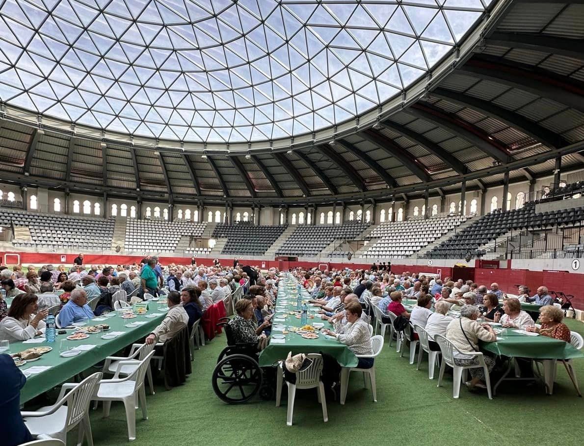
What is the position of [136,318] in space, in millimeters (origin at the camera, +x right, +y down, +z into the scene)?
(-4025, 2480, 8836)

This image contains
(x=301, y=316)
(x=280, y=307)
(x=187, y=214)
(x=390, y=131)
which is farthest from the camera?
(x=187, y=214)

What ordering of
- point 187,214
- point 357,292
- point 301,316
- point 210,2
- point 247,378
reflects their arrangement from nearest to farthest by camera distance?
point 247,378 < point 301,316 < point 357,292 < point 210,2 < point 187,214

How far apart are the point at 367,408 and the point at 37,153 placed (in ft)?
157

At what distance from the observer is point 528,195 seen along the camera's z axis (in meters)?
33.9

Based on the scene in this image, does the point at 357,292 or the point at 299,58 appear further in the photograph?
the point at 299,58

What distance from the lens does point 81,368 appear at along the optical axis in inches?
221

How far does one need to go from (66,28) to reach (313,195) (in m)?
33.0

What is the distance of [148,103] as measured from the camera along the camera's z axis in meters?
36.2

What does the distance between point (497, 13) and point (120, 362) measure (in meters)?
20.0

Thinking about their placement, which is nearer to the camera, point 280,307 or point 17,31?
point 280,307

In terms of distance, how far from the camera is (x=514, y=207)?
35.8 metres

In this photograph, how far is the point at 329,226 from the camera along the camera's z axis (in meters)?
49.5

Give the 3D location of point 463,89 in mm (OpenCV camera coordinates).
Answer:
(12141, -9476, 24203)

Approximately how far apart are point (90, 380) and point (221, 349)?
259 inches

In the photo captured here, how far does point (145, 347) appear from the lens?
6336mm

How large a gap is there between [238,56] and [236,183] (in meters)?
23.1

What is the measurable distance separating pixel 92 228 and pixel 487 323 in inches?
1921

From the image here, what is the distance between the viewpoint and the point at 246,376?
23.4ft

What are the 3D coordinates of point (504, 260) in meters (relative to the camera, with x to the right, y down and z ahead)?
(15.51, 2.72, 24.86)

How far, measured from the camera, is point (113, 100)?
35438mm

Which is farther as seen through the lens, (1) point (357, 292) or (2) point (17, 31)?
(2) point (17, 31)

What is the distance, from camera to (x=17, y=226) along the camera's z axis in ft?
127
